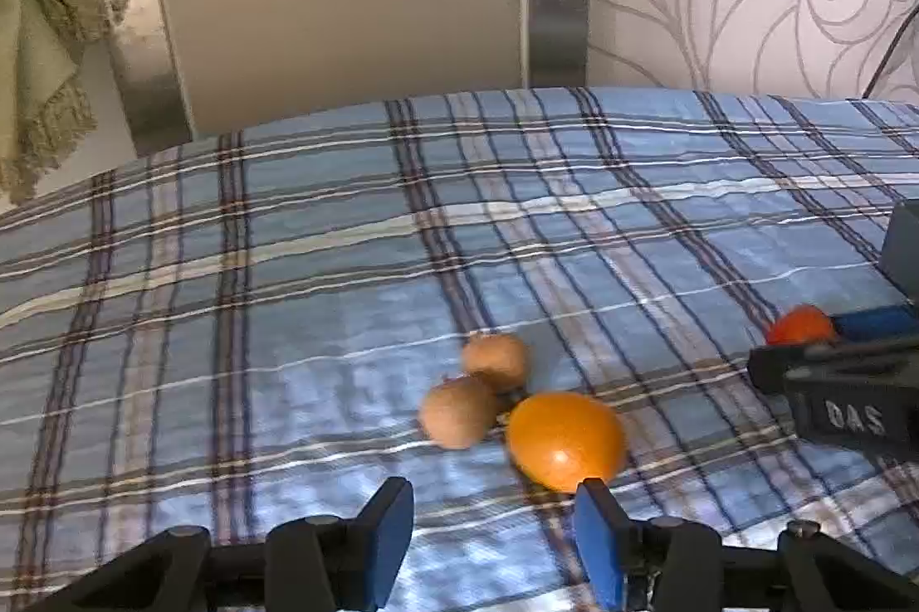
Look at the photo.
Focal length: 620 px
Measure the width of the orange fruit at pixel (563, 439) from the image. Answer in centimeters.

About 3.8 cm, judging by the image.

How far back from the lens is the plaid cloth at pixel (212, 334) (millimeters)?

261 mm from the camera.

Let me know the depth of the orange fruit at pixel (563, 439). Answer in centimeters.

It's roughly 18.8 cm from the lens.

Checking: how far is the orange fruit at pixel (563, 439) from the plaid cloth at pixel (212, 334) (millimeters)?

It's about 169 mm.

